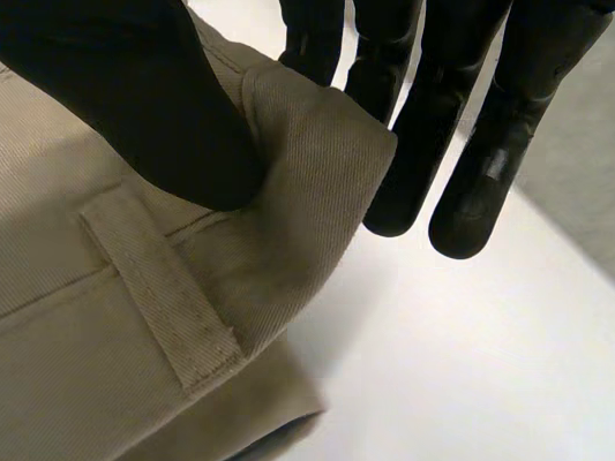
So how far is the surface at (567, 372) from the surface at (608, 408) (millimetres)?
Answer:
It comes to 45 mm.
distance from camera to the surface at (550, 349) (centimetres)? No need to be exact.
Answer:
Looks like 37 cm.
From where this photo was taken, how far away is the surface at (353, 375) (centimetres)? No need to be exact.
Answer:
Around 24 cm.
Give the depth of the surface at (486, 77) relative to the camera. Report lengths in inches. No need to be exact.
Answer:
Looks like 23 in.
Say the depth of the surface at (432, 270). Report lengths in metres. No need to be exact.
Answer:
Estimated at 0.34 m.
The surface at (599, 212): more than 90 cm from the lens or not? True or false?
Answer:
false
